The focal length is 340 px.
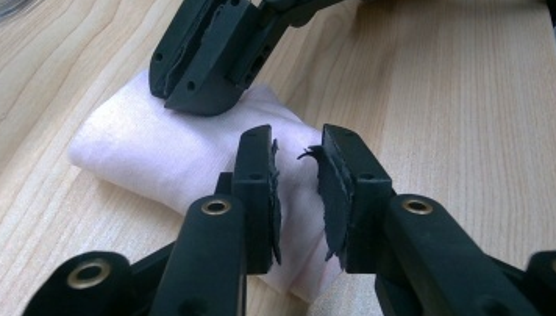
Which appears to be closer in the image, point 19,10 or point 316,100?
point 316,100

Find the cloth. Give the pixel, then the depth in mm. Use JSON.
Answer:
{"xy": [138, 154], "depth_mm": 102}

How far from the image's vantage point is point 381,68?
0.165 m

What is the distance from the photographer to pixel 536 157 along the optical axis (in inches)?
5.52

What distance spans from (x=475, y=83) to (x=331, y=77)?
69 millimetres

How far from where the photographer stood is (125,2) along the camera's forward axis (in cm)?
18.5

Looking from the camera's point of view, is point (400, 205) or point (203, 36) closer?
point (400, 205)

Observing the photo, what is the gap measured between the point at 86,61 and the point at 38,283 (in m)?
0.102

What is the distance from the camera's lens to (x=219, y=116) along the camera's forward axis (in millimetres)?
106

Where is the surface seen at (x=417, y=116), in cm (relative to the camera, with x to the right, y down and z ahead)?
(6.1, -1.8, 14.9)

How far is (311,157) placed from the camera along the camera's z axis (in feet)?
0.320

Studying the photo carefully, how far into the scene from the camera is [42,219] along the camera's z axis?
11.5cm

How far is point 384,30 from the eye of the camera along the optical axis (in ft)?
0.595

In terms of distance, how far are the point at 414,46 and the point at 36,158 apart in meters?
0.180

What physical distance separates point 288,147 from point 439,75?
0.104 meters

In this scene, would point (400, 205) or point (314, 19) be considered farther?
point (314, 19)

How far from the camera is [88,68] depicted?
0.512 ft

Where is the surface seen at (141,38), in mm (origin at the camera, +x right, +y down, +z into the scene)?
(-69, -60, 169)
